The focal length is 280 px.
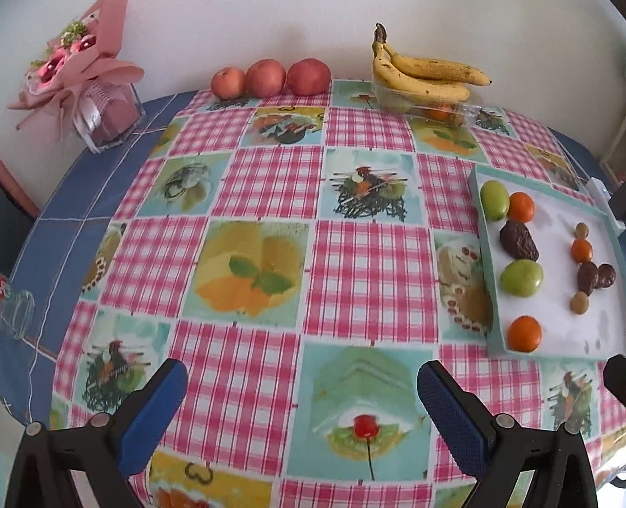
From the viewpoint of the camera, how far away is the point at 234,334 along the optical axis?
0.231 m

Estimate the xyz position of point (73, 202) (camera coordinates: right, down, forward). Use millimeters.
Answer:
(-433, -109, 360)

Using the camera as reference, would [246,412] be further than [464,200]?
No

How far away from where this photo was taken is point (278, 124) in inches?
15.22

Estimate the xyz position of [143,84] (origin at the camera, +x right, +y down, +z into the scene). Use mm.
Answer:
(-405, -433, 492)

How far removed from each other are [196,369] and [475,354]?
25.3 centimetres

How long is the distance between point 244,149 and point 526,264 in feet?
1.219

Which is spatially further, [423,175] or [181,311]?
[423,175]

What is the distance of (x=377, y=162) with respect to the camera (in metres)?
0.335

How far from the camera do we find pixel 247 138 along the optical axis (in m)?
0.374

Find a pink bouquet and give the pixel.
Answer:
(83, 80)

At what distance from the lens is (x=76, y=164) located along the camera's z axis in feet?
1.423

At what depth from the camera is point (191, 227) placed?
29.8 cm

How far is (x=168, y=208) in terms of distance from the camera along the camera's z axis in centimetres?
31.9

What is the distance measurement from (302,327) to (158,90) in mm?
656

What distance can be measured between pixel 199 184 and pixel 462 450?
0.372m

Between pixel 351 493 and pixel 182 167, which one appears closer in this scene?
pixel 351 493

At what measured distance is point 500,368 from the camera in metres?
0.199
